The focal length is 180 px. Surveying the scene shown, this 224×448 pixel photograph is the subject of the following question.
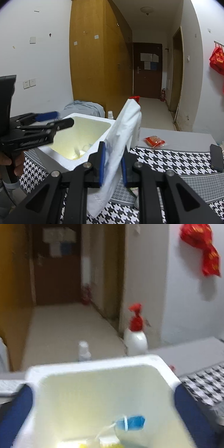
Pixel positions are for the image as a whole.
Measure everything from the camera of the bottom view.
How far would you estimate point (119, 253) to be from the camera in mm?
2342

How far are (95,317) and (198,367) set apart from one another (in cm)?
264.4

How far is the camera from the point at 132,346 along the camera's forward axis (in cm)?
35.2

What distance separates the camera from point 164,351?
0.578m

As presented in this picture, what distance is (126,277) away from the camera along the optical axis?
2.043m

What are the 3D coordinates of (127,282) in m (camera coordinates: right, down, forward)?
(0.178, -0.617, 2.042)

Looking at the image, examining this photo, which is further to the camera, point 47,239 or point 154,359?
point 47,239

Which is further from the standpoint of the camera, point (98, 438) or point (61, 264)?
point (61, 264)

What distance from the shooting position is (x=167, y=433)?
0.190 m

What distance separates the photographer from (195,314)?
1.583 metres

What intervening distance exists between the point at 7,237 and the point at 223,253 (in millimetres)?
2058

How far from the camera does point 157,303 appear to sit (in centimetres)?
153.7

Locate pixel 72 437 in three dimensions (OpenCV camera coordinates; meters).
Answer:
(-0.063, 0.166, 0.257)

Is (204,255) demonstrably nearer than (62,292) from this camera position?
Yes

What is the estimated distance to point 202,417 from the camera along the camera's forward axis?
71 millimetres

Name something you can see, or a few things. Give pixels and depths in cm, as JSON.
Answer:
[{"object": "tiny white bottle", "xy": [85, 350], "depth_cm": 35.0}, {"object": "big white foam box", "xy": [101, 372], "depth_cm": 21.9}, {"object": "white pump bottle", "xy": [135, 339], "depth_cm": 34.9}]

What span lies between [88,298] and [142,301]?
212.1 centimetres

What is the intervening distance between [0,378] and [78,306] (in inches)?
132.64
